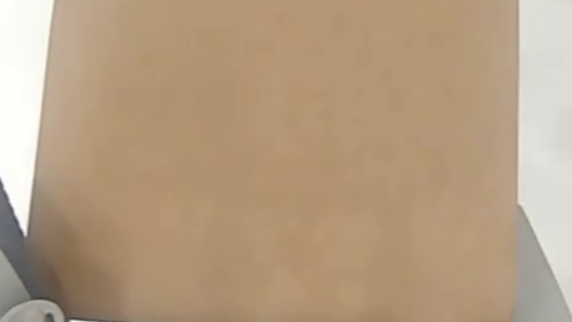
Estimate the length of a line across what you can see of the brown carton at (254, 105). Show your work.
Real size ≈ 8.7 cm
Opposite edges: (42, 104), (515, 108)
Size in the image = √((515 − 42)² + (108 − 104)²) = 473 px
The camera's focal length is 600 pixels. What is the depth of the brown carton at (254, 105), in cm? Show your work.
Distance from the camera = focal length × real size ÷ size in the image = 600 × 8.7 ÷ 473 = 11.0 cm
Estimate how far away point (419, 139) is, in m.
0.103
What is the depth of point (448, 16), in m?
0.104
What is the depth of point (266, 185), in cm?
10.5
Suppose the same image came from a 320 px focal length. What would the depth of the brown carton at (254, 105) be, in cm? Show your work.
Distance from the camera = focal length × real size ÷ size in the image = 320 × 8.7 ÷ 473 = 5.9 cm
